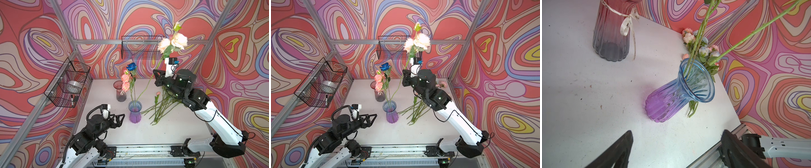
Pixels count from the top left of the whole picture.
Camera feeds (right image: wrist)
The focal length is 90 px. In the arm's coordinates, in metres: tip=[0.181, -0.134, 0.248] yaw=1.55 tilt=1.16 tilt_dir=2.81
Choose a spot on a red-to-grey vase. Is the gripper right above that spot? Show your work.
Red-to-grey vase: at (610, 36)
Going straight down, the gripper lands at: (624, 146)
Gap right in the picture ≈ -0.124 m
Gap up in the picture ≈ 0.234 m
Picture right, in the arm's axes = (cos(yaw), sin(yaw)) = (cos(1.55), sin(1.55)) = (0.021, 1.000)
Picture up, in the arm's axes = (-sin(yaw), cos(yaw)) = (-1.000, 0.021)
Move = gap right × picture right + gap up × picture up = -0.124 × (0.021, 1.000) + 0.234 × (-1.000, 0.021) = (-0.237, -0.119) m
New position = tip + move = (0.181, -0.134) + (-0.237, -0.119) = (-0.056, -0.253) m
Distance to move = √((-0.237)² + (-0.119)²) = 0.265 m
Lined up (within 0.02 m)? 0.265 ≥ 0.02, so no
